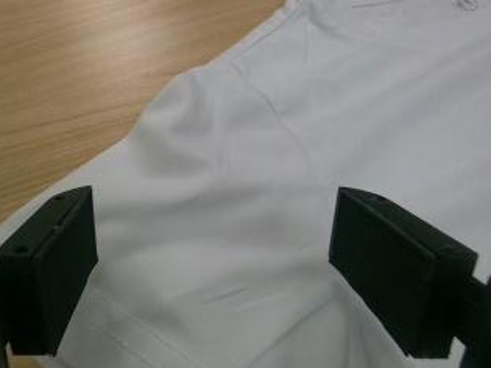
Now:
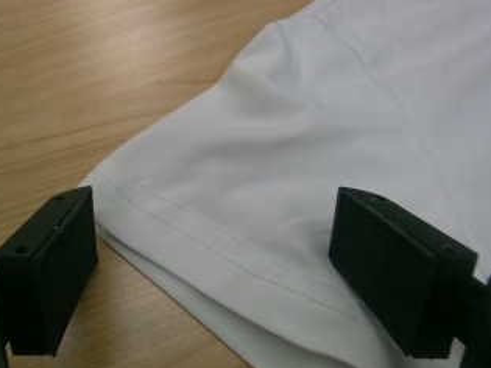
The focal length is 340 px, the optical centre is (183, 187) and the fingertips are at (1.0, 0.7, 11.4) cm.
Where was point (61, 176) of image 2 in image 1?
[61, 156]
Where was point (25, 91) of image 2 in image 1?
[27, 82]
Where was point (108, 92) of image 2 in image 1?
[102, 83]
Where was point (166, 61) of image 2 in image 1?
[154, 56]
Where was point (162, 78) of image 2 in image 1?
[151, 71]
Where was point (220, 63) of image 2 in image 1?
[202, 58]
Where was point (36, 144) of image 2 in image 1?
[38, 129]
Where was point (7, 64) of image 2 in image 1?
[10, 59]
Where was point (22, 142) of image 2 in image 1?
[25, 127]
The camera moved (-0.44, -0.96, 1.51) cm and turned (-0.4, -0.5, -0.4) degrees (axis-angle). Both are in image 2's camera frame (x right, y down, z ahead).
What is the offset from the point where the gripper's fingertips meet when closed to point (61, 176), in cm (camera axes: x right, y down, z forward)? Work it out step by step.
Same point in image 1: (61, 156)
Lens distortion: small
With the camera's turn undone = (61, 156) rotated by (0.4, 0.5, 0.4) degrees = (64, 153)
Disparity in y = 153 - 176 = -23 px
Pixels from centre = 153 - 187 = -34 px
Depth = (focal length * move down - pixels from centre * move ahead) / disparity = (340 * (-0.96) - (-34) * 1.51) / (-23) = (-326.4 - (-51.34)) / (-23) = -275.06 / (-23) = 12.0 cm
Right of the camera = (x - centre x) * depth / focal length = (61 - 183) * 12.0 / 340 = -4.3 cm
Down from the camera = (y - centre y) * depth / focal length = (176 - 187) * 12.0 / 340 = -0.4 cm
From the fingertips = (right, down, depth) - fingertips = (-4.3, -0.4, 12.0) - (1.0, 0.7, 11.4) = (-5.3, -1.1, 0.6) cm
Would the fingertips close on that exact spot? no
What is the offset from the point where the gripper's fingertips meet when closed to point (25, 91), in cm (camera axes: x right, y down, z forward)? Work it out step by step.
Same point in image 1: (27, 82)
Lens distortion: small
With the camera's turn undone = (27, 82) rotated by (0.4, 0.5, 0.4) degrees = (31, 79)
Disparity in y = 79 - 91 = -12 px
Pixels from centre = 79 - 187 = -108 px
Depth = (focal length * move down - pixels from centre * move ahead) / disparity = (340 * (-0.96) - (-108) * 1.51) / (-12) = (-326.4 - (-163.08)) / (-12) = -163.32 / (-12) = 13.6 cm
Right of the camera = (x - centre x) * depth / focal length = (25 - 183) * 13.6 / 340 = -6.3 cm
Down from the camera = (y - centre y) * depth / focal length = (91 - 187) * 13.6 / 340 = -3.8 cm
From the fingertips = (right, down, depth) - fingertips = (-6.3, -3.8, 13.6) - (1.0, 0.7, 11.4) = (-7.3, -4.5, 2.2) cm
Would the fingertips close on that exact spot? no
